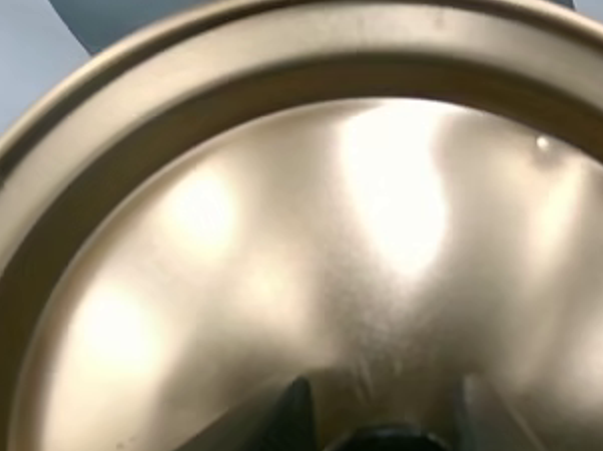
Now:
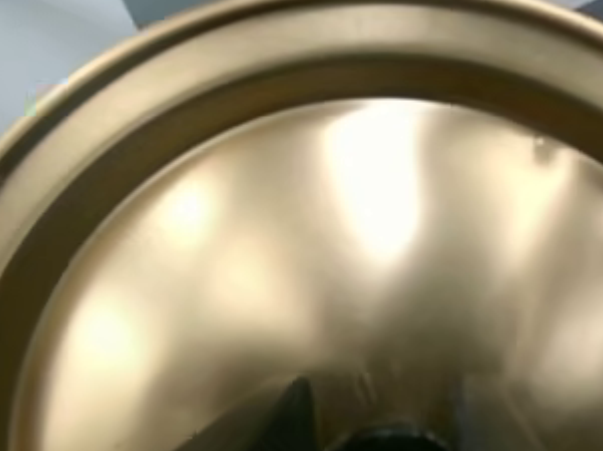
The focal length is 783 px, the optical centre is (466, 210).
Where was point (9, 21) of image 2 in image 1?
out of view
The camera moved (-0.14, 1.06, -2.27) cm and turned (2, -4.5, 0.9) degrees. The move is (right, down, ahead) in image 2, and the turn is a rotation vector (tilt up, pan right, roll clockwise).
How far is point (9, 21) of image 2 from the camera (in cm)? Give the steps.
Match in image 1: out of view, so can't triangulate
Estimated depth ≈ 52.2 cm
